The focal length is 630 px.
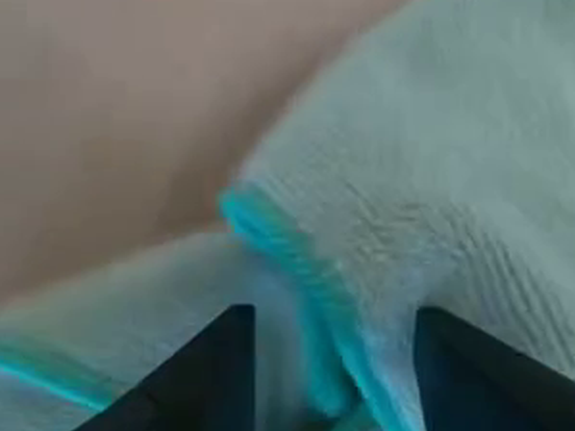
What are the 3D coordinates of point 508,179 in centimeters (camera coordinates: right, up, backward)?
(4.8, 0.8, -13.8)

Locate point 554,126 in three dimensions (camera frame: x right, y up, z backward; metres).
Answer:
(0.063, 0.021, -0.150)

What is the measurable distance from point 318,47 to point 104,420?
0.112 metres

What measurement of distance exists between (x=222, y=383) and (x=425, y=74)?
87mm

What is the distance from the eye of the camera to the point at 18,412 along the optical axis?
0.117 meters

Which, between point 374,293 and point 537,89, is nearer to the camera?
point 374,293

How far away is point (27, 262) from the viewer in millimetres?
136

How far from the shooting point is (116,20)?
138mm

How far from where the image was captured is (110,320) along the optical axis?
11.7 centimetres

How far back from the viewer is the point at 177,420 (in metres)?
0.069

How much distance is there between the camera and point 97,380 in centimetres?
11.3

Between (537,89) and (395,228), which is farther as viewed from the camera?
(537,89)

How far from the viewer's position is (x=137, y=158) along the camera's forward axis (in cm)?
14.2

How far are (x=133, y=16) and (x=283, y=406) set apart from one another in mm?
90

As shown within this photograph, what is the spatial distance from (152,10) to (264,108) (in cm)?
3.4

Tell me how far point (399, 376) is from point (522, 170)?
0.191 ft

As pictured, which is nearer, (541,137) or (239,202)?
(239,202)

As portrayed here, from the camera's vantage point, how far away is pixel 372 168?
0.123 m

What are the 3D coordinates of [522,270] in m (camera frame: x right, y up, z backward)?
(0.047, -0.011, -0.125)

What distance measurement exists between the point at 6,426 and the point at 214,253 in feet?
0.171

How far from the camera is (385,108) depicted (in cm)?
13.0
